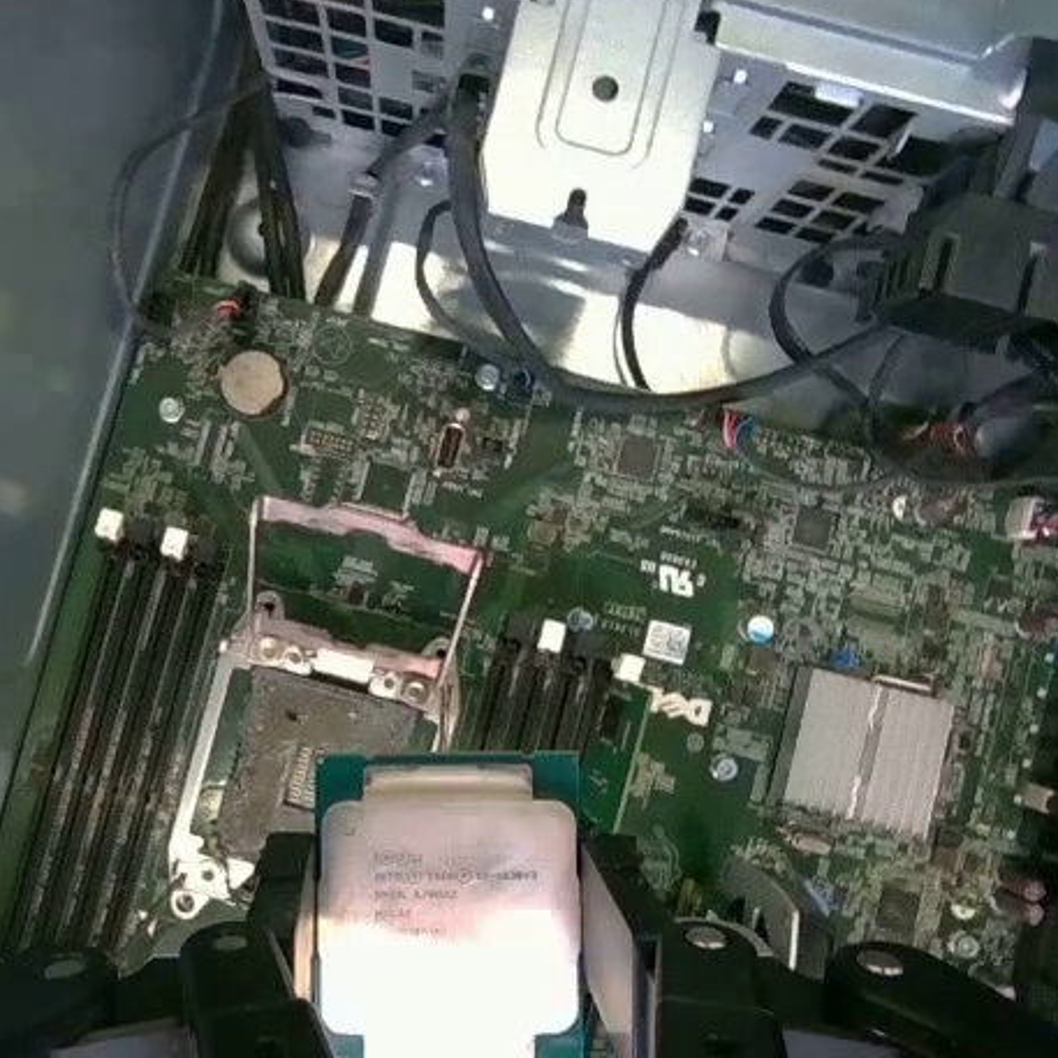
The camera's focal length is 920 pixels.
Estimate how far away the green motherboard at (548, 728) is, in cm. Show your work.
True span ≈ 30.4 cm
Edge pixels: (59, 620), (1024, 834)
Span in pixels = √((1024 − 59)² + (834 − 620)²) = 988 px
Depth = focal length × true span ÷ span in pixels = 920 × 30.4 ÷ 988 = 28.3 cm
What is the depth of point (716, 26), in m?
0.217
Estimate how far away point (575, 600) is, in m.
0.285
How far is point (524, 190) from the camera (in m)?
0.211
